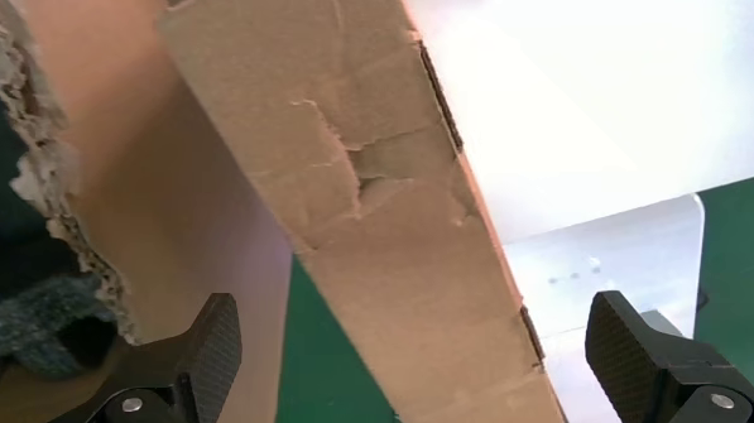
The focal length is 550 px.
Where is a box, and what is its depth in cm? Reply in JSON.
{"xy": [296, 48], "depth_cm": 12.4}
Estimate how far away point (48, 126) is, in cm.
17.3
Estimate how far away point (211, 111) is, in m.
0.128
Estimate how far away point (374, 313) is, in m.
0.165
